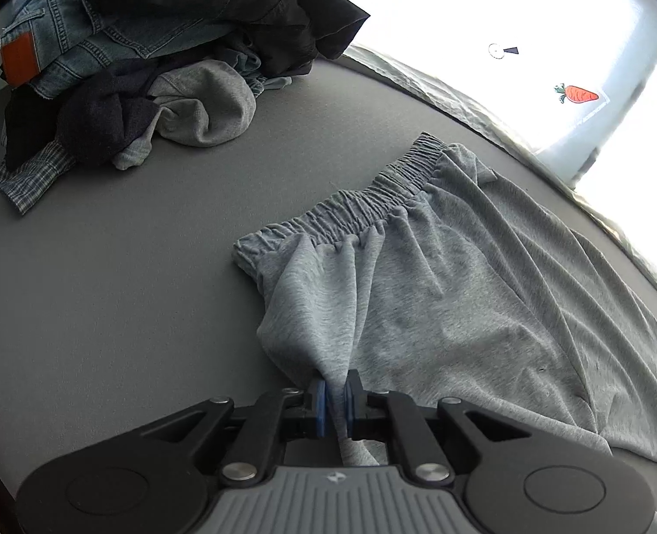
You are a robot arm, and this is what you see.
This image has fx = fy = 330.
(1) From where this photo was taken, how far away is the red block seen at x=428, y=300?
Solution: I'd need a view that shows the red block, and this one doesn't.
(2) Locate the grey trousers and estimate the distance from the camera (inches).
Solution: x=445, y=297, 9.7 inches
